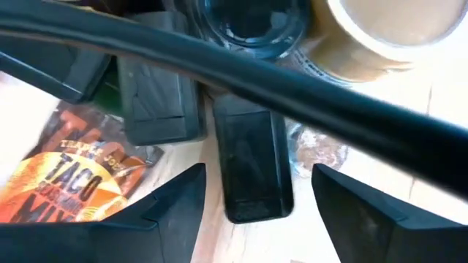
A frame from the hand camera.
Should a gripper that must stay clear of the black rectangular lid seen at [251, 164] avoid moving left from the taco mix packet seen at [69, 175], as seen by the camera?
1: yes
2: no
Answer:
2
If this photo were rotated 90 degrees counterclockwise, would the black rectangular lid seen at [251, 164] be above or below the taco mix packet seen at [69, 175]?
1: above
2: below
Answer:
1
